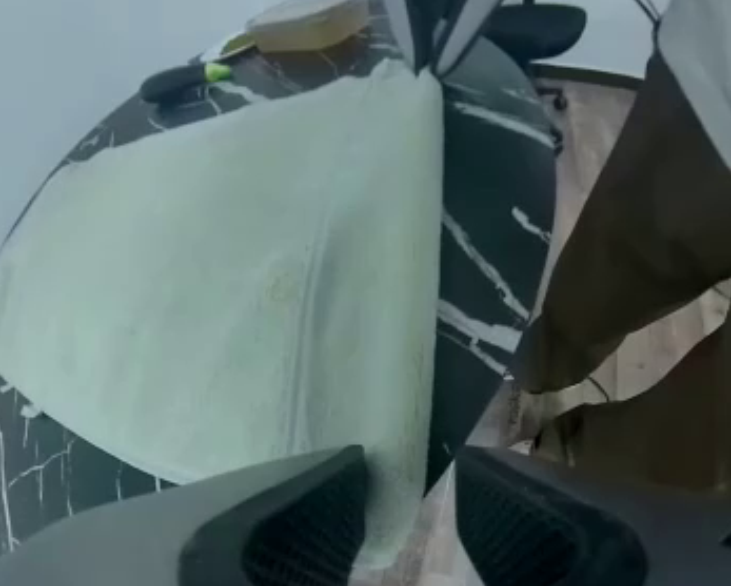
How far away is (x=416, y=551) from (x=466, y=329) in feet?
2.67

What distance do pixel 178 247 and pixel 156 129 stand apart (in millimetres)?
296

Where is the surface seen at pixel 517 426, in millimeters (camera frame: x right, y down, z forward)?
(384, 347, 718)

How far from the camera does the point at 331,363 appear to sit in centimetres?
12.2

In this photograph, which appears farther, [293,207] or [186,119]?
[186,119]

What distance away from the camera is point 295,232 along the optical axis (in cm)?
15.0

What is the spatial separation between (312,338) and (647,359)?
97.4 cm

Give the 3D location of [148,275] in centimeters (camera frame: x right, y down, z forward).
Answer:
(-12.9, -1.1, 17.3)

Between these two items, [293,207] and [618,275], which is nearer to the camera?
[293,207]

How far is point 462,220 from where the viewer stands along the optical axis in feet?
0.51

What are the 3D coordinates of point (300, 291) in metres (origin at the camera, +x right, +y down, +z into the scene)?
(-0.028, 0.000, 0.137)

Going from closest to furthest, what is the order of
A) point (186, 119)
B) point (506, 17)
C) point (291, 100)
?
1. point (291, 100)
2. point (186, 119)
3. point (506, 17)

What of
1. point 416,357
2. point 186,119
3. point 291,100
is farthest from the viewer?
point 186,119

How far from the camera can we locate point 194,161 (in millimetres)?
204

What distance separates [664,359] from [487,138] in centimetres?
93.0

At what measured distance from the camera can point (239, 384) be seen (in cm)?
12.9

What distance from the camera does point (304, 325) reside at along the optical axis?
131 mm

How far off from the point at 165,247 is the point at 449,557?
2.836 ft

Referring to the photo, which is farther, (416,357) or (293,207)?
(293,207)

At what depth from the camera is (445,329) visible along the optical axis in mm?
130

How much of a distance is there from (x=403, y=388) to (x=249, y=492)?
6.2 cm

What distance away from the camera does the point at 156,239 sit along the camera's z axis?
17.5cm

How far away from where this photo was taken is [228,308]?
0.14m
